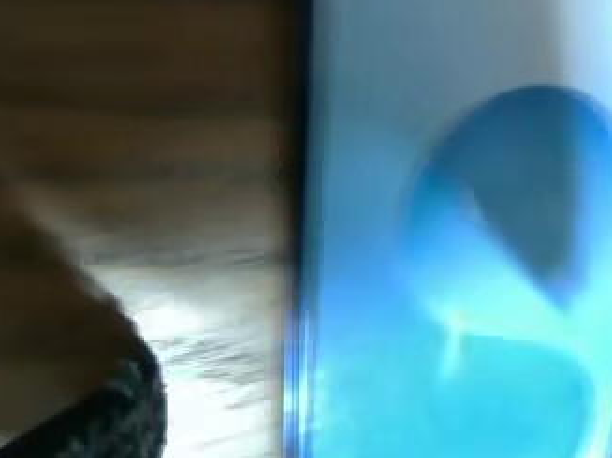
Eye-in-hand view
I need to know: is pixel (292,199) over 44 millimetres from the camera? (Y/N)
Y

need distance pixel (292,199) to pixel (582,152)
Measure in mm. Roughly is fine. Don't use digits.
forty-six millimetres

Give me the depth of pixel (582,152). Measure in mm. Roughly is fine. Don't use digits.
ninety-two millimetres

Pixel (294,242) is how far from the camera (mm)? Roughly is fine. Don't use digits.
ninety-six millimetres

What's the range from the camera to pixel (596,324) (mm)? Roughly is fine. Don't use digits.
one hundred six millimetres

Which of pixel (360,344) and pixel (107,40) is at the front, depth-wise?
pixel (107,40)

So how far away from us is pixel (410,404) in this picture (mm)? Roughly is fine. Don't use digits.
one hundred four millimetres

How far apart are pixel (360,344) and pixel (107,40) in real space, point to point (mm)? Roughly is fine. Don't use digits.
fifty-seven millimetres

